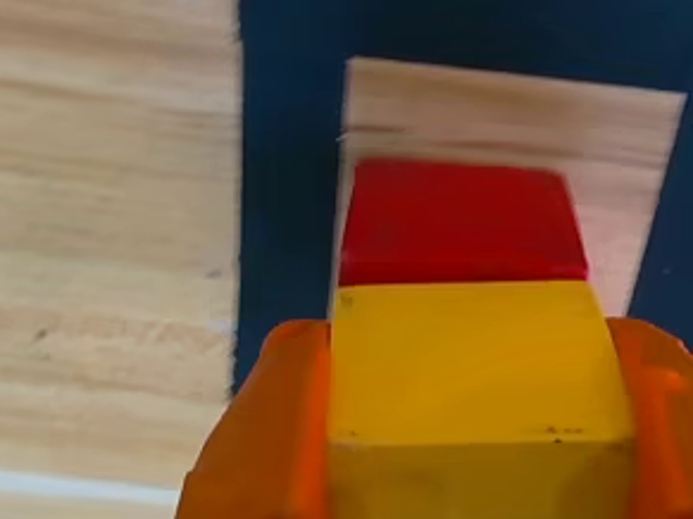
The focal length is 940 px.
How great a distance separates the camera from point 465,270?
145mm

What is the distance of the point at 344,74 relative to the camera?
175 millimetres

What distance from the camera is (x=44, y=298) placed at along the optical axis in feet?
0.67

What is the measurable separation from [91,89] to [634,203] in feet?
0.35

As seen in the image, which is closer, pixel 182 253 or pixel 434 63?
pixel 434 63

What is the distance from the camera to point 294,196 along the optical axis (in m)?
0.19

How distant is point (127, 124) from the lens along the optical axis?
183mm

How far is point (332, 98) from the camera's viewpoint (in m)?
0.18

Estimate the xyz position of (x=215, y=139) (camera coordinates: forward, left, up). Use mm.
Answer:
(183, 25, 23)

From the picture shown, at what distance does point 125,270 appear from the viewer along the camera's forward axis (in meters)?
0.20

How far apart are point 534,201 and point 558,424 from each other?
0.06m

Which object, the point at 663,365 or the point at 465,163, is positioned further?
the point at 465,163

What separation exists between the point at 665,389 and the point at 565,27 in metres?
0.08

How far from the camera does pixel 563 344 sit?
5.06 inches

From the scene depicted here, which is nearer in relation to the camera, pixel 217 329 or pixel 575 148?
pixel 575 148

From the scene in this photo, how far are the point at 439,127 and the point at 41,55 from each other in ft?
0.24

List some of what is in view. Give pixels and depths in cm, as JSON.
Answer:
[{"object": "yellow cube", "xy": [479, 386], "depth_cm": 12.3}, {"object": "black tape square", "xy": [527, 17], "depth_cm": 16.7}, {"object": "red cube", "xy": [460, 222], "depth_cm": 15.7}]

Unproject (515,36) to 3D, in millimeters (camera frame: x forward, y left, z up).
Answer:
(168, -31, 40)
